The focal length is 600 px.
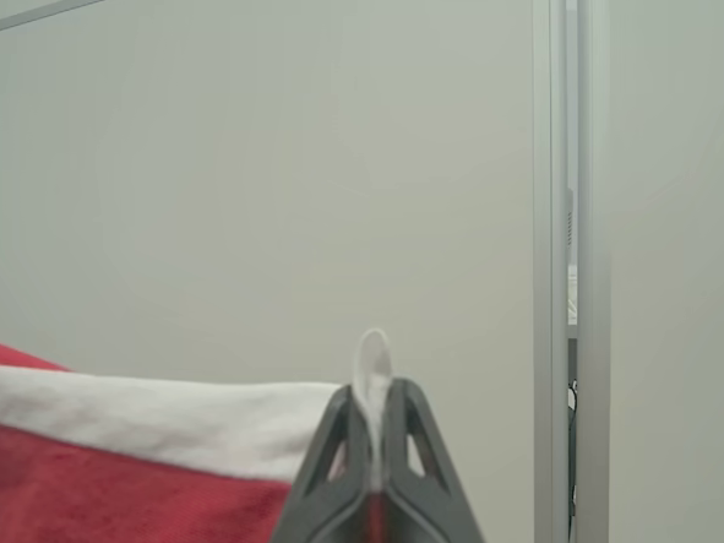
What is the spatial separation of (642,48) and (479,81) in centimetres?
17.1

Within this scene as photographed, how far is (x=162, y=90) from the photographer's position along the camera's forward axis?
896mm

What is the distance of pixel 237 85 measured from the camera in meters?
0.846

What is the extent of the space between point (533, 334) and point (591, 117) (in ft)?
0.780

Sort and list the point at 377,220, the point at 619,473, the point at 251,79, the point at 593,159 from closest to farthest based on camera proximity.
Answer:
the point at 619,473
the point at 593,159
the point at 377,220
the point at 251,79

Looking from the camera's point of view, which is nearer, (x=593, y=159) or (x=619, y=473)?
(x=619, y=473)

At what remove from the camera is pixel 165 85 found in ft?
2.939

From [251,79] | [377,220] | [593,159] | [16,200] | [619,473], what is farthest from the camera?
[16,200]

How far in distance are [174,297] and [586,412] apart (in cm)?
55.0

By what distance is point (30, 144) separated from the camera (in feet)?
3.229

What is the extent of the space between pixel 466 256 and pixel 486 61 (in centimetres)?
22.2

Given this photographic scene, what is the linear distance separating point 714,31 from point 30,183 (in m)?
0.943

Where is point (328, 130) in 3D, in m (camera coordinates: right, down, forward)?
(-0.042, -0.174, 0.780)

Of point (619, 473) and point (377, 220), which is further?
point (377, 220)

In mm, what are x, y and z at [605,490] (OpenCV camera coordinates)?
(251, 225, 594)

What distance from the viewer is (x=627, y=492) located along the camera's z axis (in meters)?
0.584

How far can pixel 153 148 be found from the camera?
88.5 centimetres

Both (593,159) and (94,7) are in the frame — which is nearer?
(593,159)

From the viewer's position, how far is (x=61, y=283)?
3.001ft

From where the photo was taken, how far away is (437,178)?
71.3 centimetres

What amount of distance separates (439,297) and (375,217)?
0.416 feet

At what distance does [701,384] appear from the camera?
1.890 ft

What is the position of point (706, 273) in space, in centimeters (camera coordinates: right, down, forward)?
(33.9, 0.2, 59.1)
